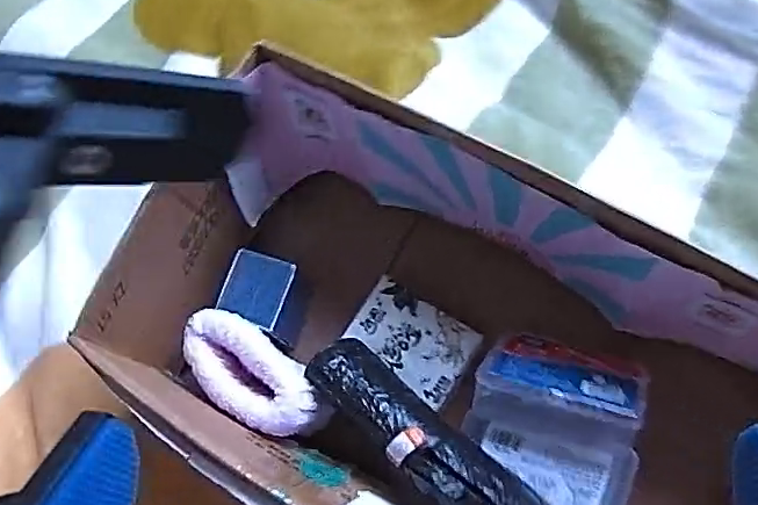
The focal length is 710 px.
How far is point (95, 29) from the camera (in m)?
0.455
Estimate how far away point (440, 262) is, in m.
0.373
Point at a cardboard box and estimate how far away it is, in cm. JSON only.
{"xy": [347, 185], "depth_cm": 39.5}
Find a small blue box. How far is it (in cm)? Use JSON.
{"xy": [264, 289], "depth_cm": 34.4}
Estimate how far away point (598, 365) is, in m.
0.320
